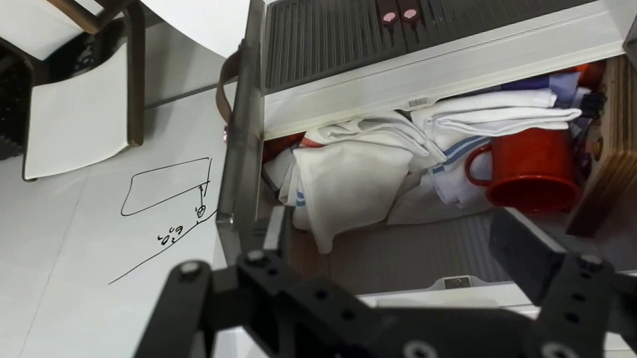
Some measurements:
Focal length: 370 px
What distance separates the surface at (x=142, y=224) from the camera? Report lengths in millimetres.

Roughly 871 millimetres.

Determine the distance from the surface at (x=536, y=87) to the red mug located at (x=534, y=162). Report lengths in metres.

0.079 metres or so.

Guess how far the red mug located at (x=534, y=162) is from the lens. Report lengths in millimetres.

The red mug located at (x=534, y=162) sits about 395 millimetres away.

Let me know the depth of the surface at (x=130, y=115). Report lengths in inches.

Estimated at 37.0 inches.

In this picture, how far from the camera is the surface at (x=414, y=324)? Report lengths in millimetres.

It's roughly 88 millimetres from the lens.

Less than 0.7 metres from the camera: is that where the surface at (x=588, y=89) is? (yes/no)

Yes.

